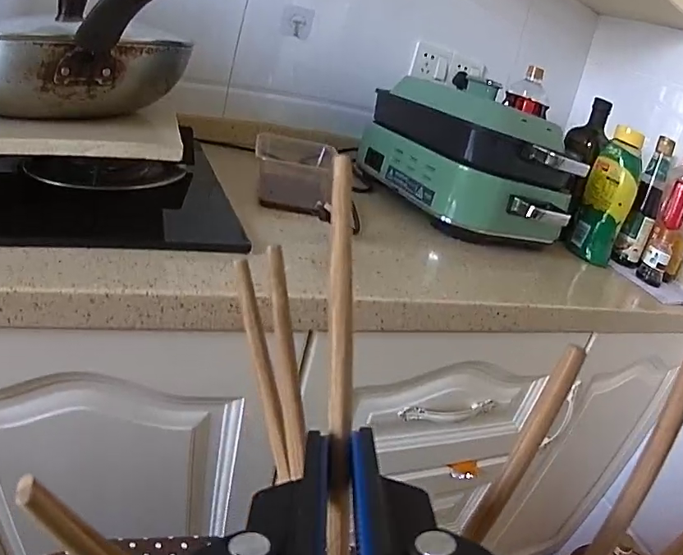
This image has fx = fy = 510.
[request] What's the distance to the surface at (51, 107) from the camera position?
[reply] 42.2 cm.
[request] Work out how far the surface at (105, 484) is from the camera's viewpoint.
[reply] 44.3 cm.
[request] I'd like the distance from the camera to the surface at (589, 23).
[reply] 102.5 cm.
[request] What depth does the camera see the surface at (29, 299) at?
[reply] 32.2 cm.
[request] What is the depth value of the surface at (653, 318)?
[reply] 65.7 cm.
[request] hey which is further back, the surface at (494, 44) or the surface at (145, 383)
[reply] The surface at (494, 44).
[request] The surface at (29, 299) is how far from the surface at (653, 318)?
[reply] 77.9 cm.
